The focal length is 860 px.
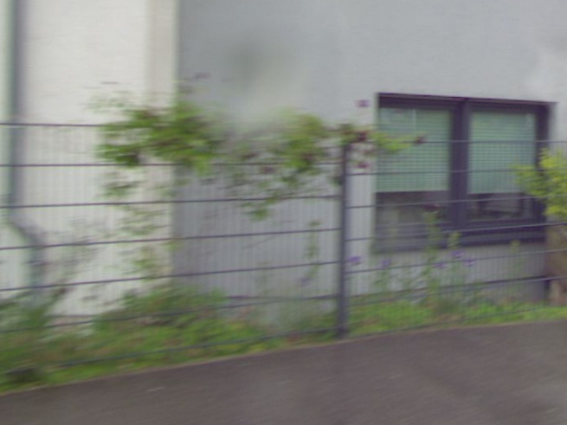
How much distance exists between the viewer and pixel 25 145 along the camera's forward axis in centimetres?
696

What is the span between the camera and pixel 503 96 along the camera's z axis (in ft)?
26.9

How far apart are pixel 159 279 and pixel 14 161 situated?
4.51 feet

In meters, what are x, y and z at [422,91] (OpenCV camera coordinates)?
(1.27, -1.08, 7.84)

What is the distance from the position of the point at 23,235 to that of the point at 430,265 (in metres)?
3.34

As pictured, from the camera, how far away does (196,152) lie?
486cm

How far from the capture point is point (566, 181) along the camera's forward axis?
6.94m

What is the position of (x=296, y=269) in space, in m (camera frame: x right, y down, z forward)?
(0.14, 0.47, 7.59)

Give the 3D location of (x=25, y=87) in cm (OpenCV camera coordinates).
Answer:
(-187, -92, 697)

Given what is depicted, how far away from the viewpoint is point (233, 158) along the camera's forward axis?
16.2 feet

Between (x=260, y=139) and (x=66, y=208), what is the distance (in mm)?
2571

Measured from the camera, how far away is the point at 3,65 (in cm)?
697

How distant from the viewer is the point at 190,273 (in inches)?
303

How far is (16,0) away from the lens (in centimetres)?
674

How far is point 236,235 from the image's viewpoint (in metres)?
7.63

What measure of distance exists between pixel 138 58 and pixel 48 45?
663 mm
